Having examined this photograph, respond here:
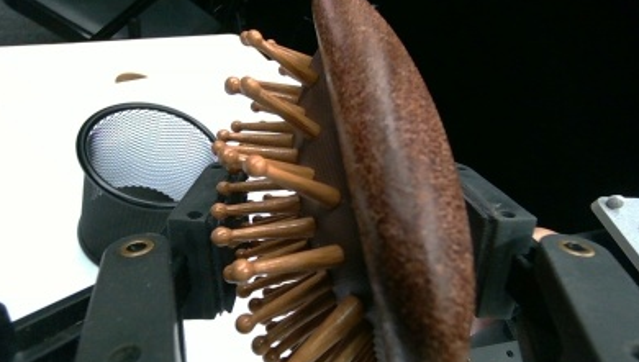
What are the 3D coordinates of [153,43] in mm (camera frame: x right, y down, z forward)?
(-230, -190, 487)

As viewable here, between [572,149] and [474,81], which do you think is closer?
[572,149]

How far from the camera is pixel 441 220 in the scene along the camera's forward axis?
0.055 m

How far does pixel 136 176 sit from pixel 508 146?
0.872 meters

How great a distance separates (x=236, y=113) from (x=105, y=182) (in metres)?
0.264

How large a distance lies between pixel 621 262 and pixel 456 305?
15.0 cm

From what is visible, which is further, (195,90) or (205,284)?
(195,90)

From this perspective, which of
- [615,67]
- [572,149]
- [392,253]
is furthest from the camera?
[572,149]

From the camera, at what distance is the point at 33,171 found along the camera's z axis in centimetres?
27.7

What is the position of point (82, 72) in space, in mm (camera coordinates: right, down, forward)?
(-266, -121, 392)

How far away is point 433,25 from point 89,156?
954 millimetres

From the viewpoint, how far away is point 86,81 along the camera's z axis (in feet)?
1.271

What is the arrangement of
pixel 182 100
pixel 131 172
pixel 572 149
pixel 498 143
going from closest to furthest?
1. pixel 131 172
2. pixel 182 100
3. pixel 572 149
4. pixel 498 143

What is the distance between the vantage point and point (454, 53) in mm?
932

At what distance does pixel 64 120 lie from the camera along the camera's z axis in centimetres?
32.0

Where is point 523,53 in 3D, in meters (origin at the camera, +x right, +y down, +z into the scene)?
(0.465, -0.291, 0.817)

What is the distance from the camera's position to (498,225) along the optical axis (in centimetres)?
7.8

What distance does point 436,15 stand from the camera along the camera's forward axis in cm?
94.0

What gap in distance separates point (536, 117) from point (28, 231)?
3.075ft

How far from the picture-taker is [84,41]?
2.438 feet

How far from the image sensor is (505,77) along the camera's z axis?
85.9 cm

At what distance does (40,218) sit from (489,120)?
0.931 m

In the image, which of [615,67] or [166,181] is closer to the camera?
[166,181]
